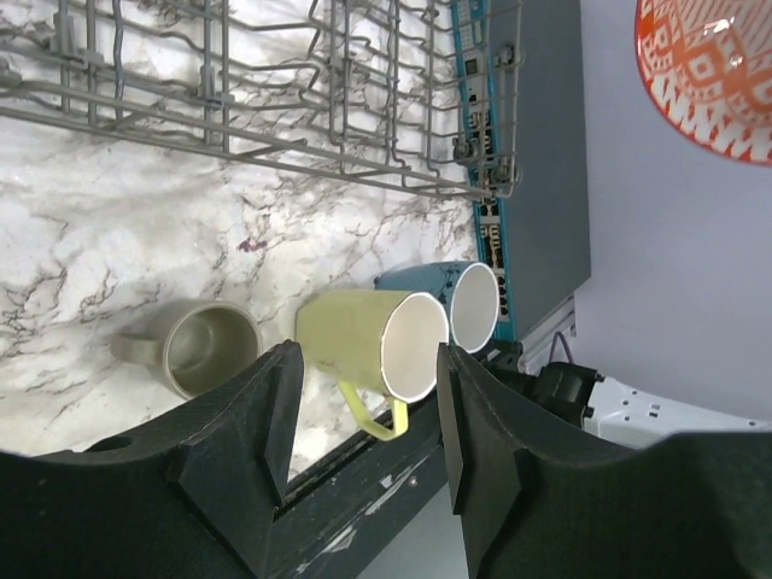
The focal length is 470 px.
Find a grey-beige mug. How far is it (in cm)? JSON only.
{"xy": [197, 343], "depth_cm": 33.3}
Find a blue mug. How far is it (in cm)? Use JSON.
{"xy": [465, 276], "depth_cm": 44.1}
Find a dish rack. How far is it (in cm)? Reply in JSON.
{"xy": [335, 89], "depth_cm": 41.8}
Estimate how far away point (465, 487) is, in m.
0.11
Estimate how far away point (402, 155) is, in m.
0.49
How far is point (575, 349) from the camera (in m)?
0.90
